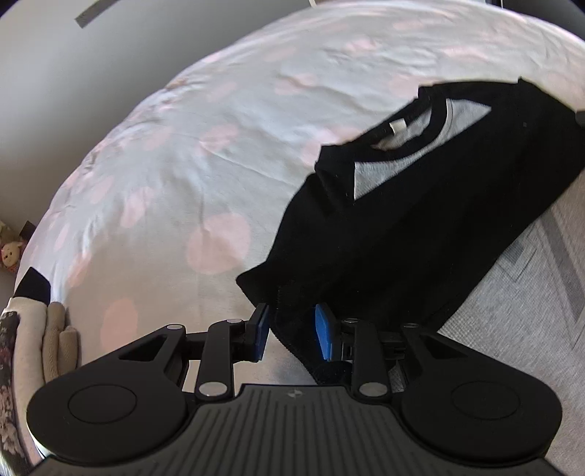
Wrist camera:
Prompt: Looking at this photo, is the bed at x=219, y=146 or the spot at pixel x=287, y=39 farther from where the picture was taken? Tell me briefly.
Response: Farther: the spot at pixel x=287, y=39

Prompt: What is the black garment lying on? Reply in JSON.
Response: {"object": "black garment", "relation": "on", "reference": "pale sheet with pink spots"}

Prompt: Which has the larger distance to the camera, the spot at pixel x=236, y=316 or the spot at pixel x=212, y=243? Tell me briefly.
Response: The spot at pixel x=212, y=243 is deeper.

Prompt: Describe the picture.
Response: A black gripper is in front of a dark garment spread on a pale, pink-spotted sheet, with grey fabric at the right and some cushions at the left edge.

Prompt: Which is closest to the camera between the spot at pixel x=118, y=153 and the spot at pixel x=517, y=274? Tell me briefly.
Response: The closer one is the spot at pixel x=517, y=274.

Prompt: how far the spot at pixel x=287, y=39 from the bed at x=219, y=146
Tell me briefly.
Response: Roughly 0.401 metres.

